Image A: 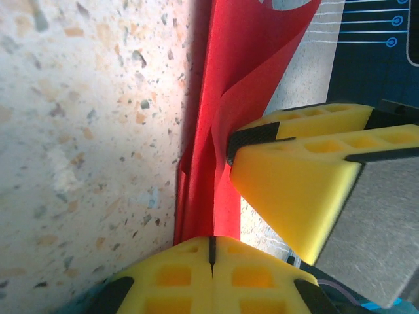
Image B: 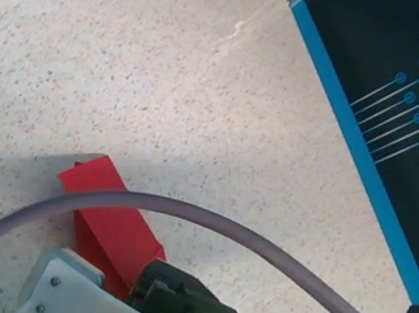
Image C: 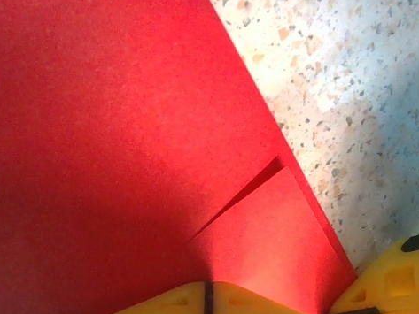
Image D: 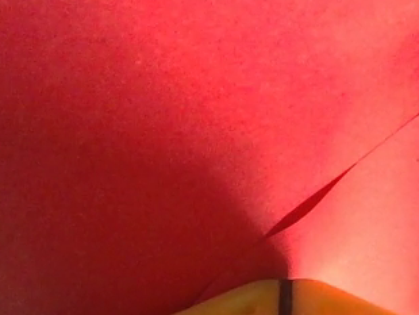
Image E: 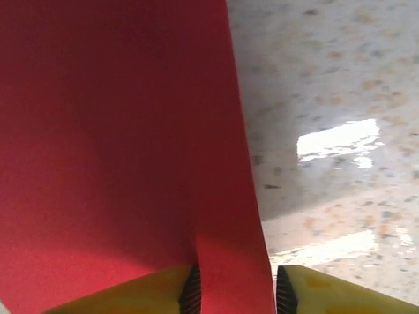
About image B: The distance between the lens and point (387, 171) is 843 millimeters.
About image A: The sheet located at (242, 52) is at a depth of 94 millimeters.
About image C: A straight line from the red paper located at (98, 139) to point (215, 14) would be 37 millimeters long.
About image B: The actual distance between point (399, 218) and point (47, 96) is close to 617 millimeters.
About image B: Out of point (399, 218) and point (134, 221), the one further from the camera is point (399, 218).
